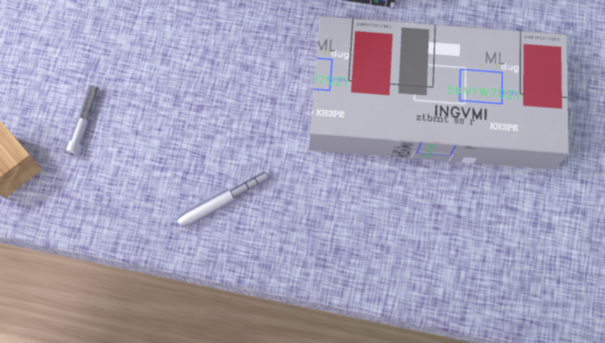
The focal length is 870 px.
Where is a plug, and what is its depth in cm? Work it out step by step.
Position in the image: (218, 201)
Opposite edges: (179, 223), (267, 174)
Size in the image = √((267 - 179)² + (223 - 174)²) = 101 px
True size ≈ 7.1 cm
Depth = focal length · true size / size in the image = 870 · 7.1 / 101 = 61.2 cm
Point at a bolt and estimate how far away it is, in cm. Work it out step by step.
Position in the image: (81, 123)
Opposite edges: (70, 155), (95, 85)
Size in the image = √((95 - 70)² + (155 - 85)²) = 74 px
True size ≈ 5.6 cm
Depth = focal length · true size / size in the image = 870 · 5.6 / 74 = 65.8 cm
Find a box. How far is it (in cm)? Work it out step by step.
Position in the image: (441, 93)
Opposite edges: (314, 83), (568, 102)
Size in the image = √((568 - 314)² + (102 - 83)²) = 255 px
True size ≈ 17.9 cm
Depth = focal length · true size / size in the image = 870 · 17.9 / 255 = 61.1 cm
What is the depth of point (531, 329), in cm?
60.1
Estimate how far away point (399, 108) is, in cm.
61.0
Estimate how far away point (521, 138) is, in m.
0.604
